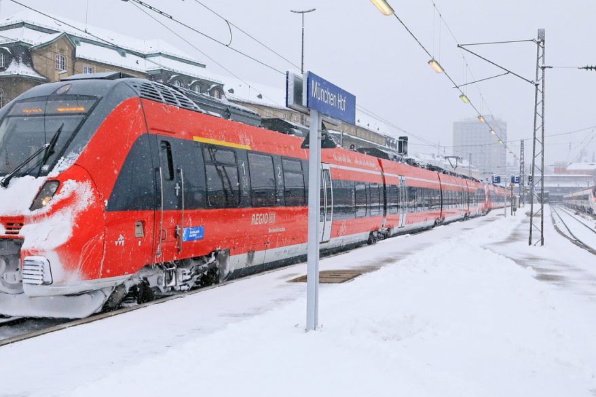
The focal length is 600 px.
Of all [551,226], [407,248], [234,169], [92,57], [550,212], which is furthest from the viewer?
[550,212]

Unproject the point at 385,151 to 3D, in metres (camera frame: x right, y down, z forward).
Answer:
(3.65, -1.97, 25.79)

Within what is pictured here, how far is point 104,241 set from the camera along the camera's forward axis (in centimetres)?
751

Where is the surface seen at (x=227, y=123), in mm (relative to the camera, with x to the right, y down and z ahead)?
(-1351, -1434, 11414)

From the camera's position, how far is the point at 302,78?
22.1 ft

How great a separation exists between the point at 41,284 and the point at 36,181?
1.31 metres

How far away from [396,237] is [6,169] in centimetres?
1937

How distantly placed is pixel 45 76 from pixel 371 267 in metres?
42.6

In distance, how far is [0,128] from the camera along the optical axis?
8.33 m

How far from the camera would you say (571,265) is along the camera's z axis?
16.5 metres

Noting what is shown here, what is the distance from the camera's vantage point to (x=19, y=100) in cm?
863

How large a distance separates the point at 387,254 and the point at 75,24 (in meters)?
51.6

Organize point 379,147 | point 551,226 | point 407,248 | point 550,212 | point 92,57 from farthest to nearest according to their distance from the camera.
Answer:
point 550,212 > point 92,57 > point 551,226 > point 379,147 > point 407,248

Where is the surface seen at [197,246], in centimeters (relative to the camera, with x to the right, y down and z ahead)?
(-166, 79, 993)

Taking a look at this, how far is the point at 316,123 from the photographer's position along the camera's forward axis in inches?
280

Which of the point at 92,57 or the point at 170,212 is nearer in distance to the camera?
the point at 170,212

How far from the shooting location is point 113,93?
324 inches

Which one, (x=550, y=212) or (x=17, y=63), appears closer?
(x=17, y=63)

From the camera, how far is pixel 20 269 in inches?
278

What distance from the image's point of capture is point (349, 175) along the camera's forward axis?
61.4 feet

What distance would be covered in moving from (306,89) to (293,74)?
0.24m

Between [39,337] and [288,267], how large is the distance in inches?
318
